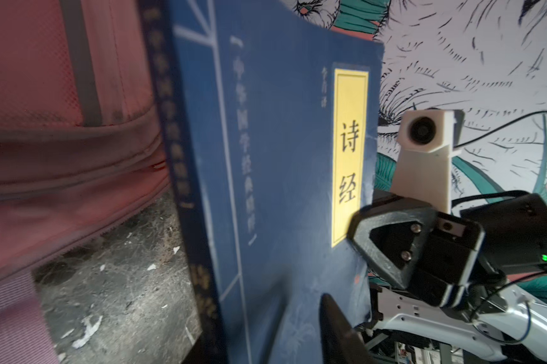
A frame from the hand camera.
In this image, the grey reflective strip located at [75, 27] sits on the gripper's left.
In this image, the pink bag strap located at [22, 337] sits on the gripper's left.
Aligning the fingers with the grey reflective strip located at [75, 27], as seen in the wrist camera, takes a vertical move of 10.8 cm up.
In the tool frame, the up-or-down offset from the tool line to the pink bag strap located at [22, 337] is 4.4 cm down.
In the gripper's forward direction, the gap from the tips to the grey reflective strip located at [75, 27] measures 8.6 cm.
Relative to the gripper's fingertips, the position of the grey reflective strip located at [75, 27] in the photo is higher.
